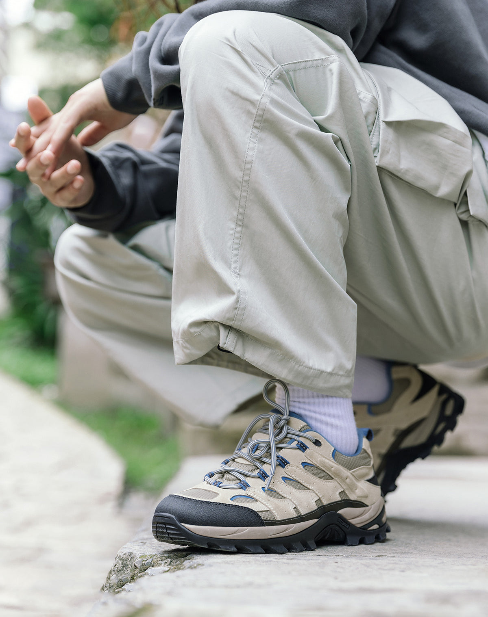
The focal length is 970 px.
What is the true 3D distance from the black lug outsole at pixel (271, 545) to the beige hiking shoe at pixel (278, 494)?
A: 2.3 inches
B: 6.8 inches
C: 11.5 inches
D: 4.0 inches
Answer:
A
I'd like the distance from the camera to the beige hiking shoe at pixel (278, 494).
A: 45.0 inches
B: 90.3 inches
C: 63.7 inches
Answer:
A
What's the depth to the black lug outsole at pixel (271, 545)?
A: 84.2 inches
B: 44.3 inches
C: 23.3 inches
Answer:
B
What is the real-world size of the black lug outsole at pixel (271, 545) at its longest?
A: 10.6 inches
B: 6.7 inches
Answer:
A
